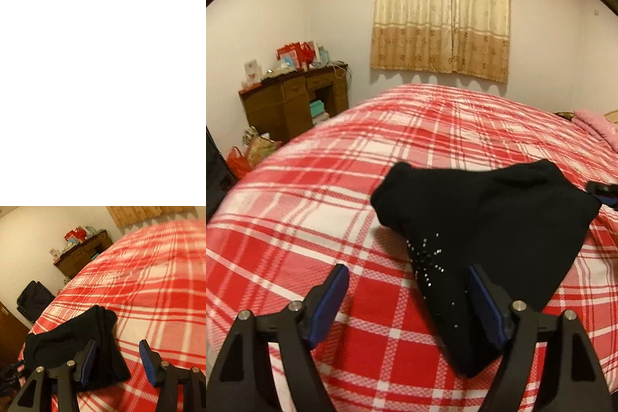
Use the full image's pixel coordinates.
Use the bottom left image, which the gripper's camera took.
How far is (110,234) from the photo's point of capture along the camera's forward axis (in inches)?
78.11

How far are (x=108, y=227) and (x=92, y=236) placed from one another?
19.82 inches

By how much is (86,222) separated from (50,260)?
1.247 meters

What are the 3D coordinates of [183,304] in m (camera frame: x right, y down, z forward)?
(0.119, -0.008, 0.132)

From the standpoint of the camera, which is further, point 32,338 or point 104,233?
point 104,233

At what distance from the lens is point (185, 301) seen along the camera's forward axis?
132mm

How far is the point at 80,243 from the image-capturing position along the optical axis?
167.3cm

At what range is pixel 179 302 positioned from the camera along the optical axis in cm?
13.7

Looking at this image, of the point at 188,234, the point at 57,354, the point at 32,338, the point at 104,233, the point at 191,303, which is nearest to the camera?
the point at 191,303

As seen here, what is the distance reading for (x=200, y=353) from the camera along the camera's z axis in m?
0.077

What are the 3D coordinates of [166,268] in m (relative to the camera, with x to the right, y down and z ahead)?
(0.145, -0.096, 0.209)

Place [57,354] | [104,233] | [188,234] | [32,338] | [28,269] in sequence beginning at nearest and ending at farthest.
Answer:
[57,354], [32,338], [188,234], [28,269], [104,233]

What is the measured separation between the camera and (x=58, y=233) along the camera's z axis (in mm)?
1792

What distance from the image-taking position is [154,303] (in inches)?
6.60

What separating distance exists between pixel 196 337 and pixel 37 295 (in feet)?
6.448

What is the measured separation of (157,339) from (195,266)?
0.188 metres

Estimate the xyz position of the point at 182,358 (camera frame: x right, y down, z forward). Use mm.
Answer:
(87, 56, 89)

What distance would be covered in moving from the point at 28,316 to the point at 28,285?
1.732 feet

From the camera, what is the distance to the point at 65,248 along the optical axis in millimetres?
1690

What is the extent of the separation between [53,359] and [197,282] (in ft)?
0.979

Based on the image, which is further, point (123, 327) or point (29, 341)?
point (29, 341)

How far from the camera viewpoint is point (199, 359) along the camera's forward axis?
0.243 feet

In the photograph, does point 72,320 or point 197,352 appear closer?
point 197,352
